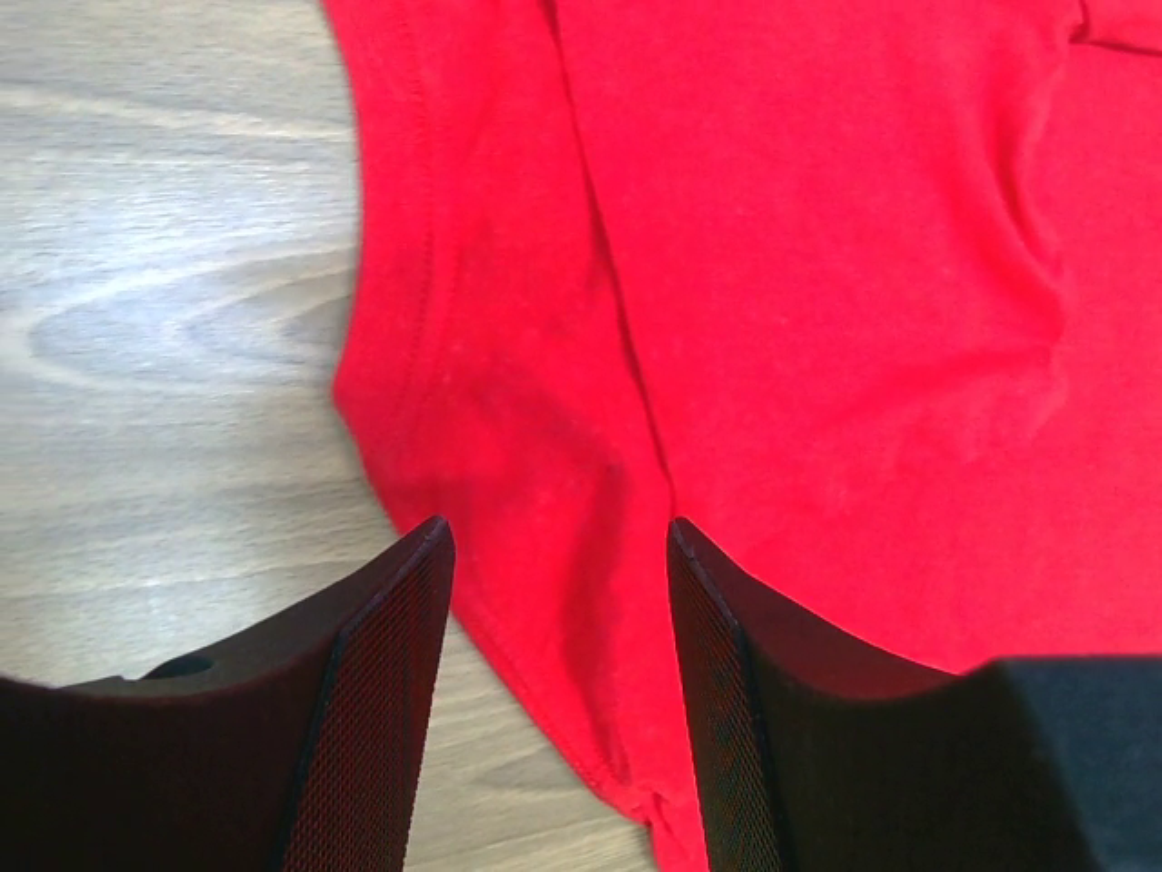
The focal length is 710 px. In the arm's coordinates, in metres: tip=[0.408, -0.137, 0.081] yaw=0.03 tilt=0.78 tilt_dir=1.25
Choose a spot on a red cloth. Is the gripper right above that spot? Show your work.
Red cloth: pixel (765, 271)
Going straight down, the gripper lands at: (496, 478)
Error right in the picture ≈ 0.084 m
Error up in the picture ≈ 0.061 m
Picture right, in the arm's axes = (cos(yaw), sin(yaw)) = (cos(0.03), sin(0.03)) = (1.000, 0.030)
Picture up, in the arm's axes = (-sin(yaw), cos(yaw)) = (-0.030, 1.000)
Move = error right * picture right + error up * picture up = 0.084 * (1.000, 0.030) + 0.061 * (-0.030, 1.000) = (0.082, 0.064) m
Goal = tip + move = (0.408, -0.137) + (0.082, 0.064) = (0.490, -0.073) m
Length of the move = sqrt(0.082^2 + 0.064^2) = 0.104 m
Lined up (within 0.02 m)? 0.104 >= 0.02, so no
